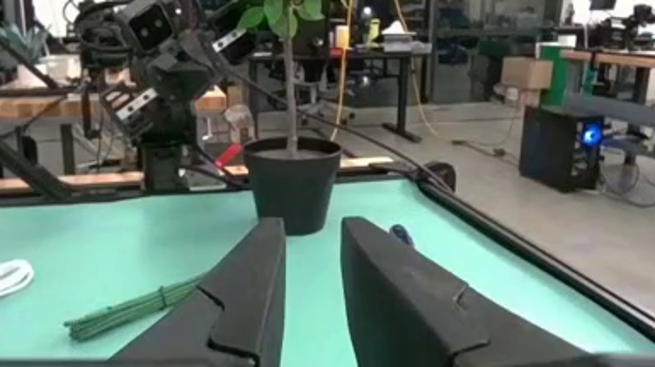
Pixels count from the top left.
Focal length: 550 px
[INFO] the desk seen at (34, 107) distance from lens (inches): 60.0
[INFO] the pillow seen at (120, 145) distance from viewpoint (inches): Not visible.
